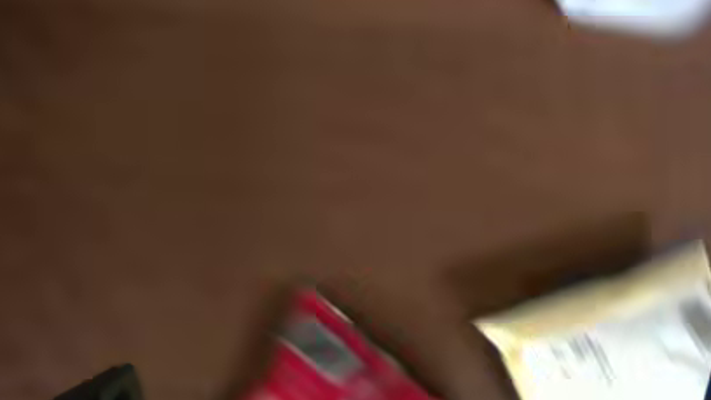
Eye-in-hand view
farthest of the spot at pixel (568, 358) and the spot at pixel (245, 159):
the spot at pixel (245, 159)
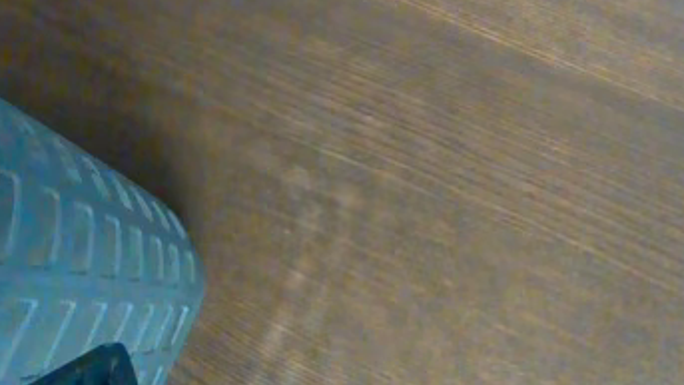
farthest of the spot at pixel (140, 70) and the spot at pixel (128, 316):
the spot at pixel (140, 70)
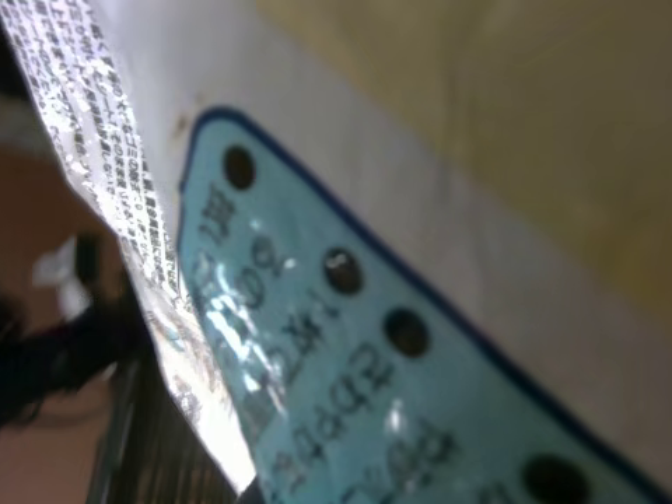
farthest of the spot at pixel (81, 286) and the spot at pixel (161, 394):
the spot at pixel (161, 394)
